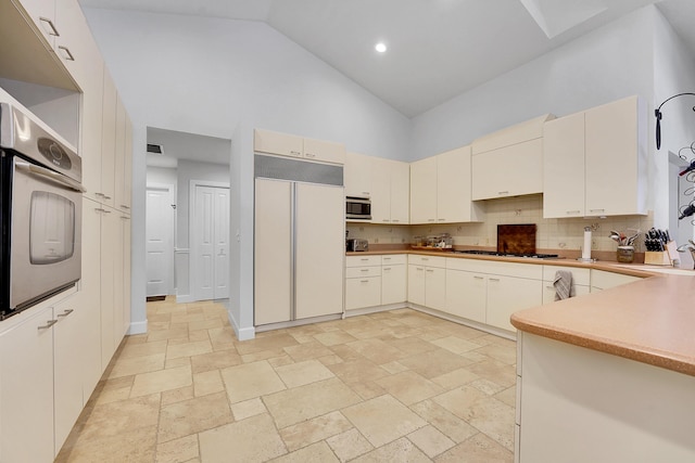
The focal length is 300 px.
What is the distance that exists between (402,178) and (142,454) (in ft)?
13.9

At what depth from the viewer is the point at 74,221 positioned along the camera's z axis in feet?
4.99

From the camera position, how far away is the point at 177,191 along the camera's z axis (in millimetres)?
4945

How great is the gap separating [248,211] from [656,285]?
10.4ft

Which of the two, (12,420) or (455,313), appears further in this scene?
(455,313)

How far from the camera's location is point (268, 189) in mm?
3338

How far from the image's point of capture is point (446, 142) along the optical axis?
466 cm

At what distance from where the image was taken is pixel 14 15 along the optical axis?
1.15 metres

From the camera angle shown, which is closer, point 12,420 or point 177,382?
point 12,420

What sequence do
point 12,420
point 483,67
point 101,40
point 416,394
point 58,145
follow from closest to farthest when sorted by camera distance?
point 12,420, point 58,145, point 416,394, point 101,40, point 483,67

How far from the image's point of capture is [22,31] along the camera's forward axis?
4.09ft

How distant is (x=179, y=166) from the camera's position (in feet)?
16.2

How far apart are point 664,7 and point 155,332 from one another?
5970 mm

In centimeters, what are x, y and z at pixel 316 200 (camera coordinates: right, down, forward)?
(-38, -39, 364)

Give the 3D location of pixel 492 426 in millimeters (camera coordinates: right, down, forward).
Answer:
(845, 1139, 1720)

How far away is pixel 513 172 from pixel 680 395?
10.6ft

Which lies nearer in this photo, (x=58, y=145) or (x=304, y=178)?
(x=58, y=145)

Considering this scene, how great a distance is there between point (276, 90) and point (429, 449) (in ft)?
14.1

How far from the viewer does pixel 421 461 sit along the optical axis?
145 centimetres

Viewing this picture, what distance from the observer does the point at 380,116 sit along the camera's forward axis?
5047 mm

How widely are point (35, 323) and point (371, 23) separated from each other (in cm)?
408

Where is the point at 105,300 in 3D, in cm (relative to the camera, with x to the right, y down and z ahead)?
(-174, 50, 213)

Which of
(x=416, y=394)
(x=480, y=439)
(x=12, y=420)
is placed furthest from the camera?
(x=416, y=394)
